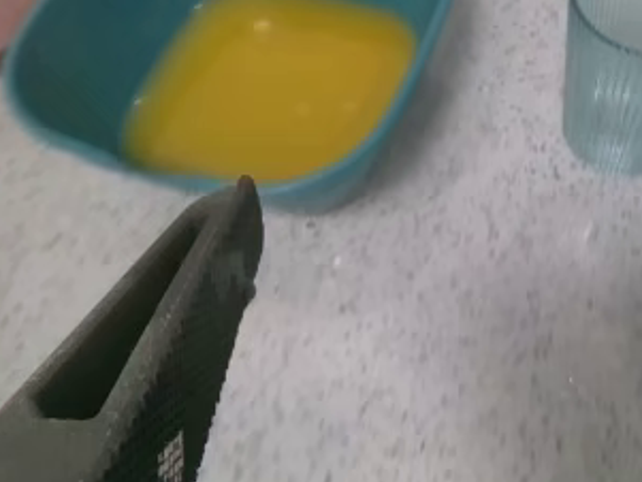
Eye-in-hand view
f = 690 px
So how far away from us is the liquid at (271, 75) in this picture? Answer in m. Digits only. 0.46
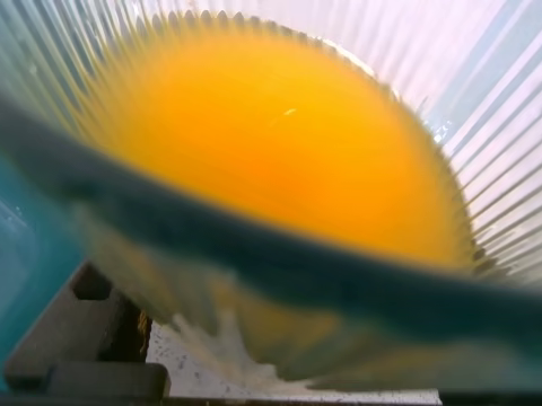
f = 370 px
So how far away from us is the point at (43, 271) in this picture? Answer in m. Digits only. 0.19
